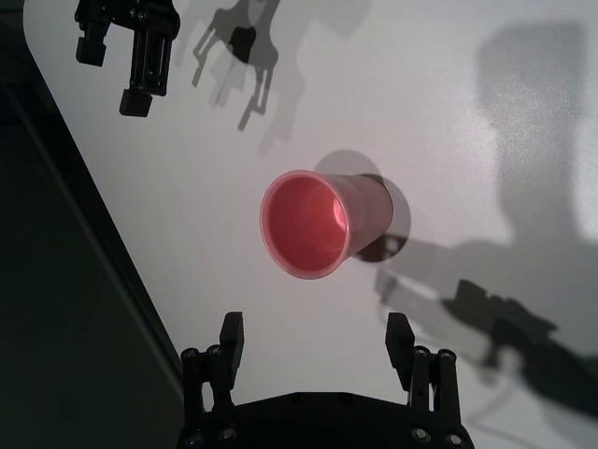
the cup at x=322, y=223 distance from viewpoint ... 0.291 m
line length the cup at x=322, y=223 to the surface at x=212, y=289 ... 0.194 m
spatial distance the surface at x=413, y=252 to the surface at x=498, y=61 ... 0.134 m
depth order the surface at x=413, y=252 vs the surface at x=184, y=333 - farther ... the surface at x=184, y=333
